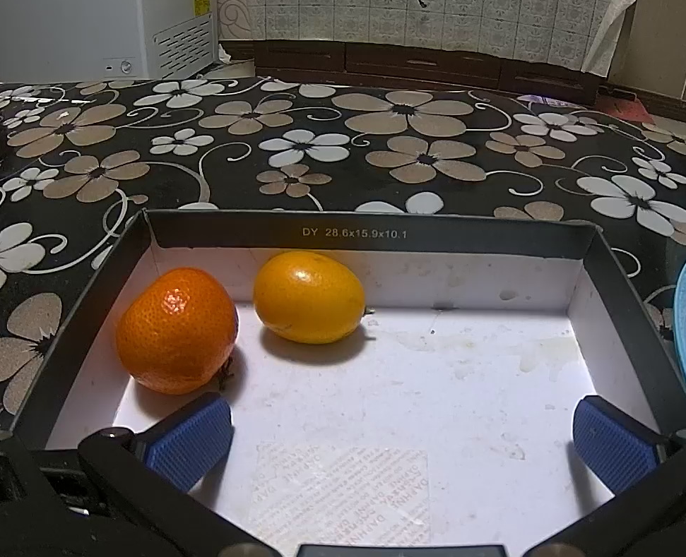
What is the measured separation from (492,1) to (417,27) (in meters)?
0.244

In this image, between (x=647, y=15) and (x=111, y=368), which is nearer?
(x=111, y=368)

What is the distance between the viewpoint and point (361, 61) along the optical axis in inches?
63.16

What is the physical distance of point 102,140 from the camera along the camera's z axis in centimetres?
34.7

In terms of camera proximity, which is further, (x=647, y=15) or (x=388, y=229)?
(x=647, y=15)

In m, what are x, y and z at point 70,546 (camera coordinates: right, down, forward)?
(-0.037, 0.035, 0.057)

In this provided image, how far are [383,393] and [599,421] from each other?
0.073 meters

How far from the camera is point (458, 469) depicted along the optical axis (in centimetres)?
14.8

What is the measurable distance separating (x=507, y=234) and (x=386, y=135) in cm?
18.4

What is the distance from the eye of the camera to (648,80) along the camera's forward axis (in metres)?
1.716

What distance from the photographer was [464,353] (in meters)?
0.184

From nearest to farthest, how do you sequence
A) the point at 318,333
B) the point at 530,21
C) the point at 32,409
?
the point at 32,409, the point at 318,333, the point at 530,21

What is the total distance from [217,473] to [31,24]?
199.0 cm

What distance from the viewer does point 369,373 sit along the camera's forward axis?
178 millimetres

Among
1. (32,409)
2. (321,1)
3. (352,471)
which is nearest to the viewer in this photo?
(32,409)

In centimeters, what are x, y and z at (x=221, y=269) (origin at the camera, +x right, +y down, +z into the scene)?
(-4.5, -0.3, 19.1)

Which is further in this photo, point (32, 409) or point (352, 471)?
point (352, 471)

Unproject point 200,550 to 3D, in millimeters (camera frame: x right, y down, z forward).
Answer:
(-20, 36, 63)

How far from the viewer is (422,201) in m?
0.276

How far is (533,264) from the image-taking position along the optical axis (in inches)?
7.37

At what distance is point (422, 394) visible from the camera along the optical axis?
17.0 centimetres

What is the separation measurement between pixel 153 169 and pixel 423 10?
140.4 cm

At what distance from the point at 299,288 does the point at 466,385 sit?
0.212 ft
